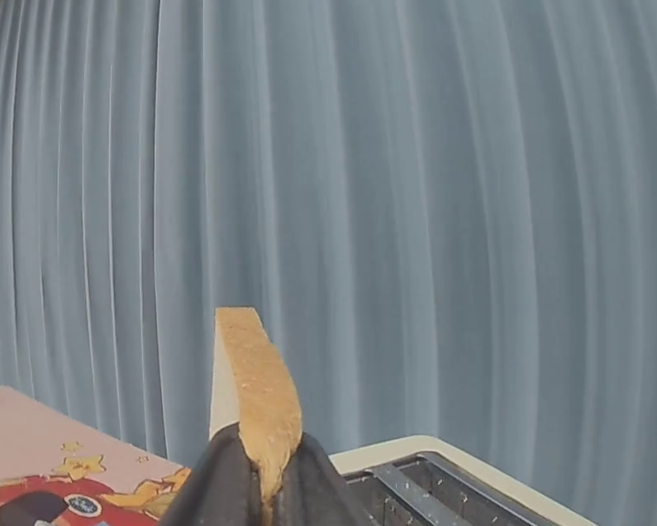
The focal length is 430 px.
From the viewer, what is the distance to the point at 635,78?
0.685 meters

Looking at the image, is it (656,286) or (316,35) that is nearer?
(656,286)

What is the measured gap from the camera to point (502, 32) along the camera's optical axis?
0.776 m

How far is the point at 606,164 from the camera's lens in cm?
74.6

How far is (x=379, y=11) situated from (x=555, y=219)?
24.35 inches

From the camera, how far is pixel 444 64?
86.4 cm

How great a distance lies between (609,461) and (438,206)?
2.089 ft

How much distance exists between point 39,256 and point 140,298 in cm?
82.2

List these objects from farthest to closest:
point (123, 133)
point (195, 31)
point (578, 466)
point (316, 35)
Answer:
point (123, 133) > point (195, 31) > point (316, 35) > point (578, 466)

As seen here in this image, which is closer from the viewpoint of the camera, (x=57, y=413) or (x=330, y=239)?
(x=57, y=413)

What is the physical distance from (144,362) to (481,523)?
1.283 metres

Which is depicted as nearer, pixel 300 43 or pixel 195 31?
pixel 300 43

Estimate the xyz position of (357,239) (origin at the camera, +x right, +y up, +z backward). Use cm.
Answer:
(6.6, 5.2, -96.9)

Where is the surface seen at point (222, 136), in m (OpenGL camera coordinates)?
(-0.292, 0.350, -1.138)

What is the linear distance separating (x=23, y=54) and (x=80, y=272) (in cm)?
136.7

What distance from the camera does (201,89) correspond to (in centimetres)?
120.4

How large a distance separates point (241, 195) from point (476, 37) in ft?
2.340

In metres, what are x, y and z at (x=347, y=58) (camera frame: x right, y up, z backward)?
(0.054, 0.481, -0.950)

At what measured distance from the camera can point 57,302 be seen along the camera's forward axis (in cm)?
163.0

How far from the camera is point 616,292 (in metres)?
0.758

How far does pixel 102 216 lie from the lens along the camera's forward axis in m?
1.434

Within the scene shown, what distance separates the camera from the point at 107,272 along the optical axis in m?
1.429

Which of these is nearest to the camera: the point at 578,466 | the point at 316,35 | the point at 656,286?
the point at 656,286
